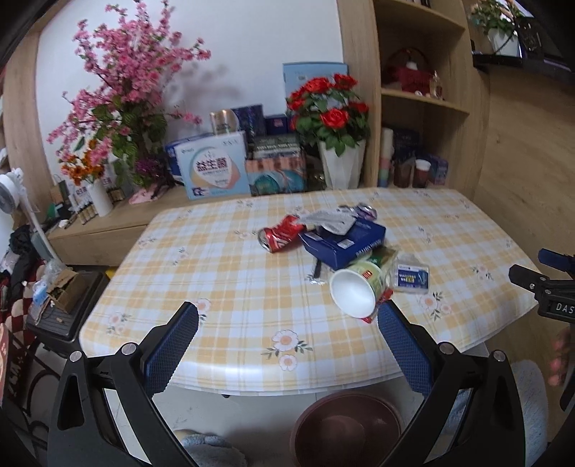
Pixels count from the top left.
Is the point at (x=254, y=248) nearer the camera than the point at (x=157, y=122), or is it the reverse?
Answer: point at (x=254, y=248)
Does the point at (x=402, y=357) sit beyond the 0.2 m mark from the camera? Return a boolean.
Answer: False
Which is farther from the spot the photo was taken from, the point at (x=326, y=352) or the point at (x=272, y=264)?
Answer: point at (x=272, y=264)
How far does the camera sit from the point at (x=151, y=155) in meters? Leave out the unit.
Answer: 0.901
